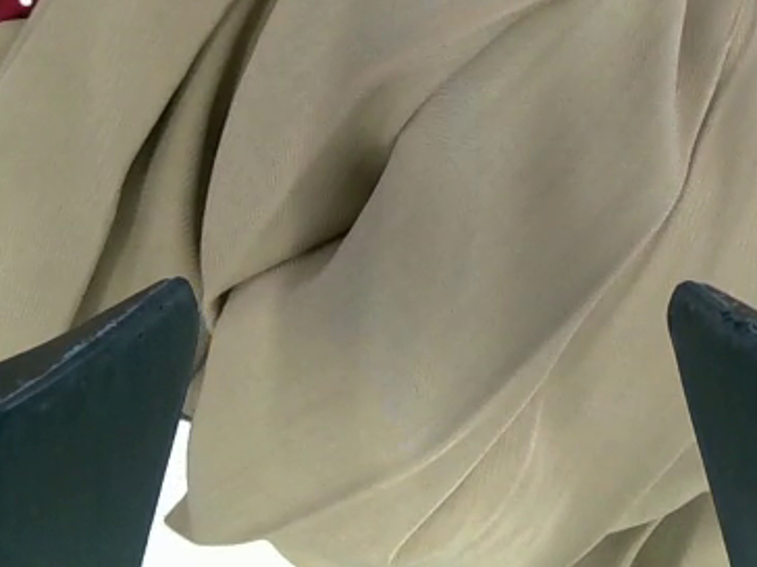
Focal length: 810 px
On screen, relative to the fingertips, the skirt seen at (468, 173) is higher.
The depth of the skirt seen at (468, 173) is 20 cm.
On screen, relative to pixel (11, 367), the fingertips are higher.
